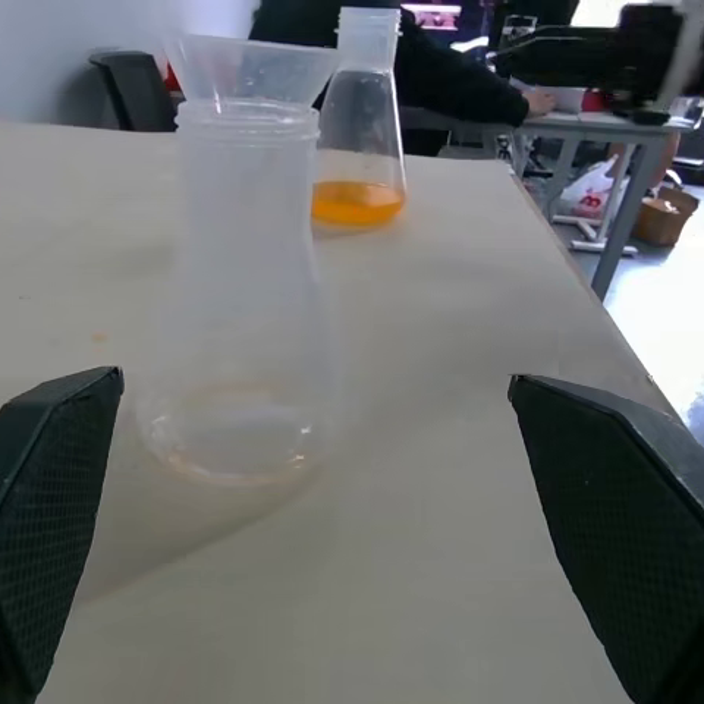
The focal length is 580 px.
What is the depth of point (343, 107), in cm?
40.5
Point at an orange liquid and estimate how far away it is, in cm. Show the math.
Pixel: (354, 204)
Endpoints: (358, 182), (358, 226)
Apparent size = 226 - 182 = 44 px
True size ≈ 3.4 cm
Distance = focal length × true size / apparent size = 580 × 3.4 / 44 = 44.8 cm
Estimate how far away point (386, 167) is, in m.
0.431
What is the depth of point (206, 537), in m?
0.188
